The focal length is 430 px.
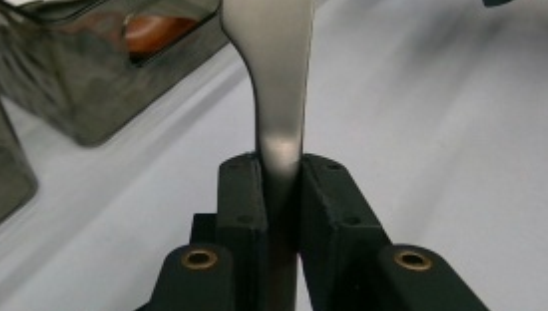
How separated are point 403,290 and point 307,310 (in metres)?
0.127

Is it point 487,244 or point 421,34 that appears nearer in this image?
point 487,244

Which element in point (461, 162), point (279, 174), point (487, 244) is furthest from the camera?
point (461, 162)

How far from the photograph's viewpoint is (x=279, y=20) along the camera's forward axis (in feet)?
0.298

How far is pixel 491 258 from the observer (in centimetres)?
21.0

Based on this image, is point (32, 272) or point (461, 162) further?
point (461, 162)

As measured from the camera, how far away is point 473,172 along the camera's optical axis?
0.807ft

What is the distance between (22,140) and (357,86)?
20.2cm

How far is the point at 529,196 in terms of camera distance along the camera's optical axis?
0.239 meters

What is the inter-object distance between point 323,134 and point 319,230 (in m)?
0.173

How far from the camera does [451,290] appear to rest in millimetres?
63

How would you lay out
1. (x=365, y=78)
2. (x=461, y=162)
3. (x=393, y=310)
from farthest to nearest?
(x=365, y=78) > (x=461, y=162) > (x=393, y=310)

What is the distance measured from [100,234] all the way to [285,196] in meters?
0.126

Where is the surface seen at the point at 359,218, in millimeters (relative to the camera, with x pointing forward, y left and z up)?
(77, -15, -11)

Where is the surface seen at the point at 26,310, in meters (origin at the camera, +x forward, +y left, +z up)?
(0.164, 0.099, -0.062)

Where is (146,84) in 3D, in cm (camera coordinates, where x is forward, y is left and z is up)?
(23.5, 7.1, 3.9)

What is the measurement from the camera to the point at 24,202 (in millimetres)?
194

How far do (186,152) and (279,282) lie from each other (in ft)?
0.475

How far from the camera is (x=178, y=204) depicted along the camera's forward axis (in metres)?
0.207

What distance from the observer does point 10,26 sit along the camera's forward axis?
17.9cm

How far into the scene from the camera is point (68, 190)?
20.4 cm

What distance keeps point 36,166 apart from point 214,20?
0.437 feet

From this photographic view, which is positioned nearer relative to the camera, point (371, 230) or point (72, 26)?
point (371, 230)
